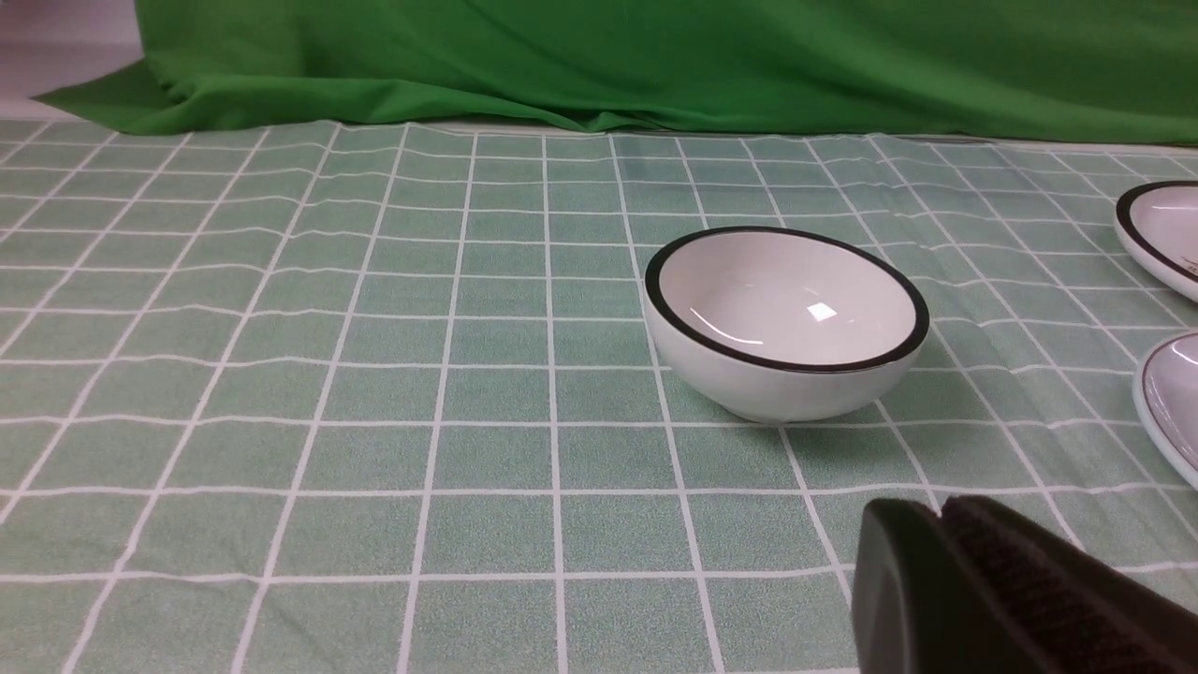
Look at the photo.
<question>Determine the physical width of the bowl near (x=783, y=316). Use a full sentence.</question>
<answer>The bowl near (x=783, y=316) measures 0.110 m across.</answer>
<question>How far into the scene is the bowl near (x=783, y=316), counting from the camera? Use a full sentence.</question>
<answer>Looking through the camera, the bowl near (x=783, y=316) is about 0.382 m away.</answer>
